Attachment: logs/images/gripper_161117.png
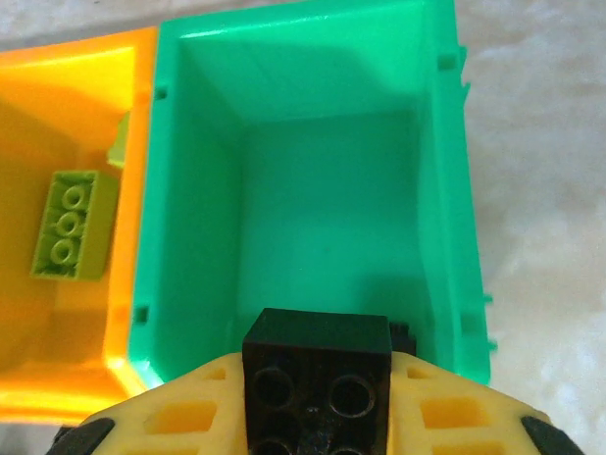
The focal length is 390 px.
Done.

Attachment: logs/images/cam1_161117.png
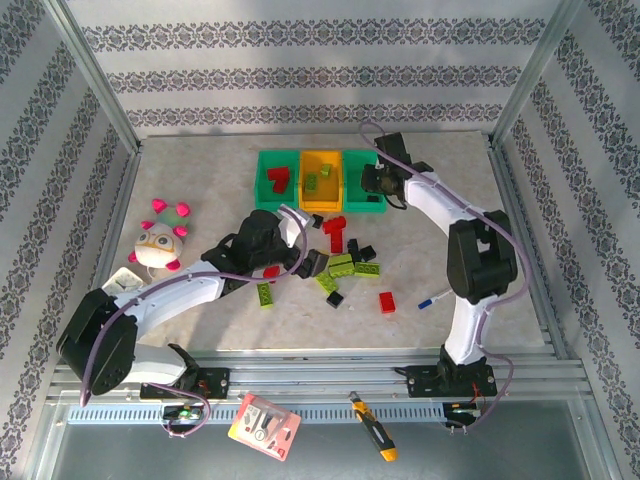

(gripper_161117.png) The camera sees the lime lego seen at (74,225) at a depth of 23.0 centimetres.
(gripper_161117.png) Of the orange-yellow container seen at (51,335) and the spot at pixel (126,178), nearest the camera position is the spot at pixel (126,178).
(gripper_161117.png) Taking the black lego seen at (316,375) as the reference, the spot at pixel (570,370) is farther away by 10.0 centimetres.
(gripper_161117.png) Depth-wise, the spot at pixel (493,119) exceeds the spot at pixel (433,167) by 6.5 centimetres.
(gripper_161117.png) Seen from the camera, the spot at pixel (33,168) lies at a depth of 22.7 centimetres.
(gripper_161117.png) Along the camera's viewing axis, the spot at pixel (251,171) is 22.6 centimetres out.
